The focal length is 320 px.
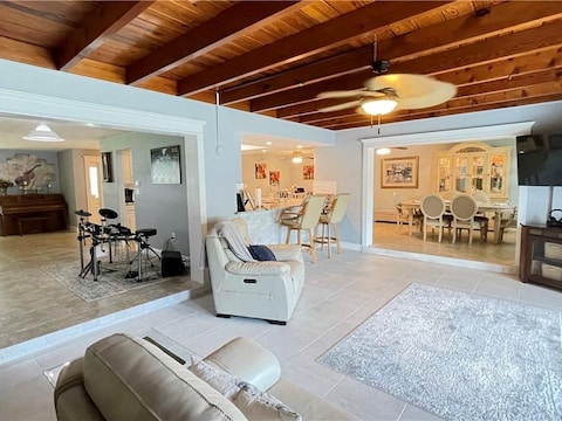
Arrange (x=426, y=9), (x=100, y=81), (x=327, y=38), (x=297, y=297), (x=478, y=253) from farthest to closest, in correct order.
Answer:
1. (x=478, y=253)
2. (x=297, y=297)
3. (x=100, y=81)
4. (x=327, y=38)
5. (x=426, y=9)

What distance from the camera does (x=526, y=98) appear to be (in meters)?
4.15

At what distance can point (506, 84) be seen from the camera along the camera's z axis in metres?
3.63

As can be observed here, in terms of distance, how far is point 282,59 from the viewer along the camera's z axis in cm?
250

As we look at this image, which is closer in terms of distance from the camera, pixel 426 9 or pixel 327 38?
pixel 426 9

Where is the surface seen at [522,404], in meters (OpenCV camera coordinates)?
(1.45, 1.16, 1.98)

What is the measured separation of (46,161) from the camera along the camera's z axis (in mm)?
8568

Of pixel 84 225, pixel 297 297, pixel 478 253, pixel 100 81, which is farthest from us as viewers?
pixel 478 253

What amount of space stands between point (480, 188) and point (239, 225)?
7013 millimetres

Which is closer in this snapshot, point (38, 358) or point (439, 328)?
point (38, 358)

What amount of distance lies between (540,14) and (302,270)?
9.15ft

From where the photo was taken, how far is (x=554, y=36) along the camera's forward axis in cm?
237

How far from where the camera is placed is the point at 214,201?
13.2 feet

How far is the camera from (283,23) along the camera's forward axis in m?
2.27

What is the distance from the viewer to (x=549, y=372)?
2.29 meters

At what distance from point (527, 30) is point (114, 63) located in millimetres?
3369

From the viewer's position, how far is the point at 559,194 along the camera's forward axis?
427 centimetres

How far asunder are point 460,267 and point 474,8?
12.6ft

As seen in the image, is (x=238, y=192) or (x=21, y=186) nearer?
(x=238, y=192)

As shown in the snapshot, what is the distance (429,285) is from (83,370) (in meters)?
3.99

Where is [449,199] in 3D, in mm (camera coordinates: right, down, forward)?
(4099, -274, 8018)

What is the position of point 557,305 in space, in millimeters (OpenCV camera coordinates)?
(2910, 1004, 3486)

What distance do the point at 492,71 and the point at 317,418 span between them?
345 cm
